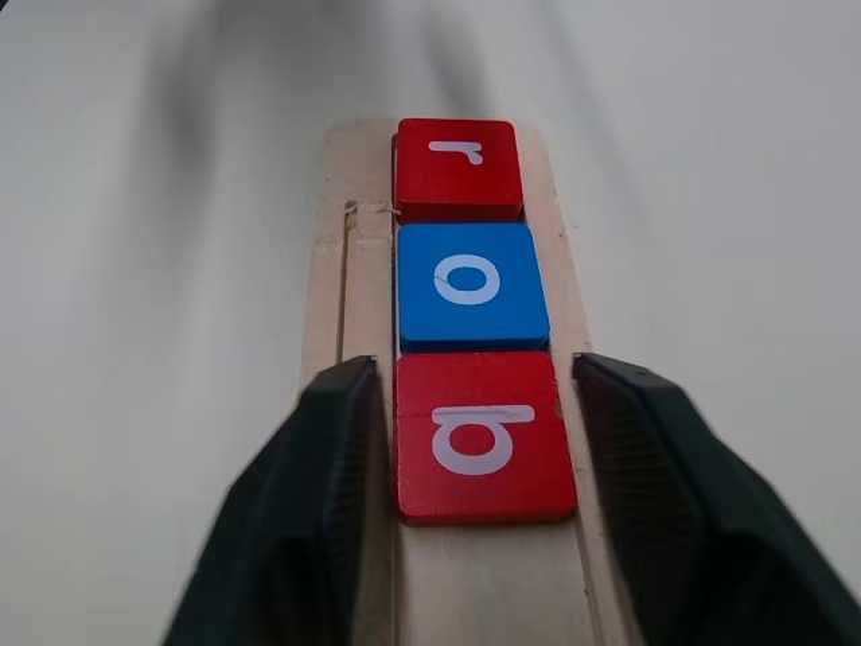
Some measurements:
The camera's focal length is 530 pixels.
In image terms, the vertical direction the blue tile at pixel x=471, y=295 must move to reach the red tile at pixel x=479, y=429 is down.
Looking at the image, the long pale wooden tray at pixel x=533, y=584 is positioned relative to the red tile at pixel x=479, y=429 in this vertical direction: down.
